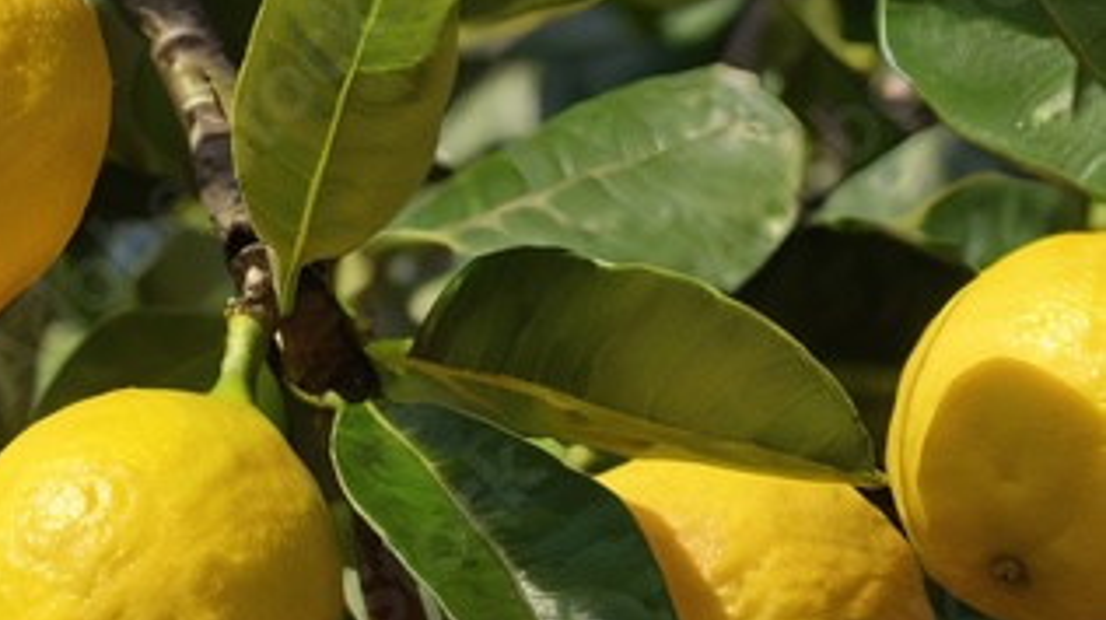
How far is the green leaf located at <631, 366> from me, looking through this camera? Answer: 24.7 in.
